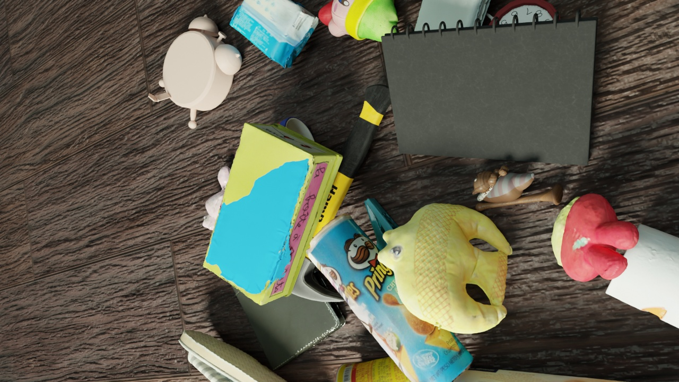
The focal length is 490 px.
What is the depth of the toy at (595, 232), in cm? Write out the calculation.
Edge pixels: (589, 193), (589, 281)
Physical size ≈ 9.0 cm
Size in the image = 281 - 193 = 88 px
Depth = focal length × physical size / size in the image = 490 × 9.0 / 88 = 50.1 cm
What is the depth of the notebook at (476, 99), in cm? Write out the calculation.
Edge pixels: (388, 87), (593, 87)
Physical size ≈ 23.9 cm
Size in the image = 593 - 388 = 205 px
Depth = focal length × physical size / size in the image = 490 × 23.9 / 205 = 57.1 cm
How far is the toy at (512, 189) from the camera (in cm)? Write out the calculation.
Edge pixels: (472, 192), (562, 185)
Physical size ≈ 10.7 cm
Size in the image = √((562 - 472)² + (192 - 185)²) = 90 px
Depth = focal length × physical size / size in the image = 490 × 10.7 / 90 = 58.3 cm
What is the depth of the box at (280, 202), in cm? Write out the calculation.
Edge pixels: (295, 132), (237, 288)
Physical size ≈ 22.7 cm
Size in the image = √((295 - 237)² + (288 - 132)²) = 166 px
Depth = focal length × physical size / size in the image = 490 × 22.7 / 166 = 67.0 cm
